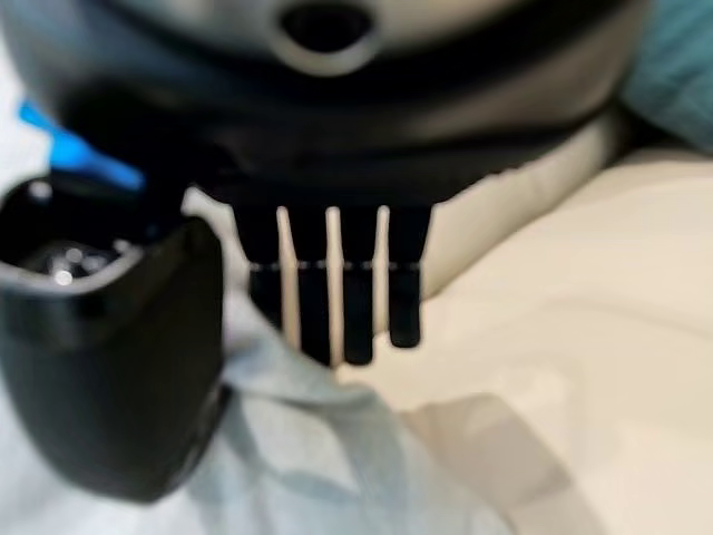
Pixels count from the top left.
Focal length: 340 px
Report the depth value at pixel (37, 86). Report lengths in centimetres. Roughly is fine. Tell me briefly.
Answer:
The estimated depth of pixel (37, 86) from the camera is 5 cm.
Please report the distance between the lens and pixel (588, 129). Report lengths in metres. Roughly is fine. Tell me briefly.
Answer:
The camera sees pixel (588, 129) at a depth of 0.37 m.
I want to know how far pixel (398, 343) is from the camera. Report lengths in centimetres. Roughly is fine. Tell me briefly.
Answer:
The depth of pixel (398, 343) is 12 cm.
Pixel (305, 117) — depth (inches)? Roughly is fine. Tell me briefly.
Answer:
Measured from the camera, pixel (305, 117) is 2 in away.
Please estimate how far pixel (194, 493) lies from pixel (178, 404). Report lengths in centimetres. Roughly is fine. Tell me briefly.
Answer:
The vector from pixel (194, 493) to pixel (178, 404) has a length of 5 cm.
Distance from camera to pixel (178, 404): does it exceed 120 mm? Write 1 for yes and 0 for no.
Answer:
0
